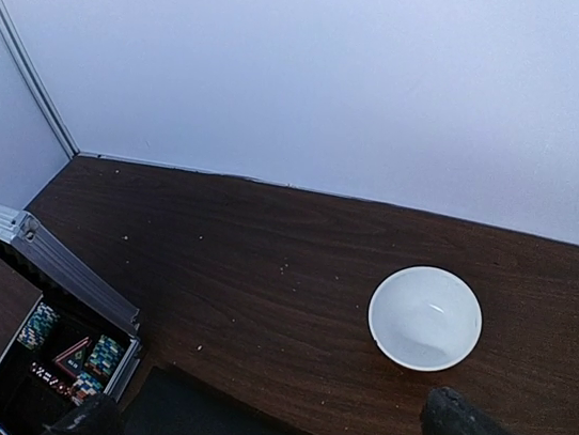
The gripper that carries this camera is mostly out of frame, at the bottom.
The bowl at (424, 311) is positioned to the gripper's right.
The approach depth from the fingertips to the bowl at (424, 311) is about 23.2 centimetres.
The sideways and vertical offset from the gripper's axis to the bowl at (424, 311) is 16.9 centimetres to the right and 14.3 centimetres down.
